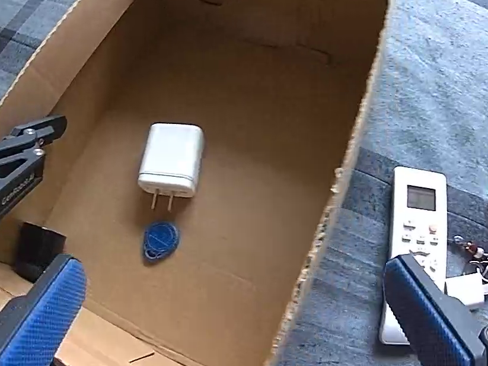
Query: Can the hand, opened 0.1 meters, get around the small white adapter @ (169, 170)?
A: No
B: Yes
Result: B
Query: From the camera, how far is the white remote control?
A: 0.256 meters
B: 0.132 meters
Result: A
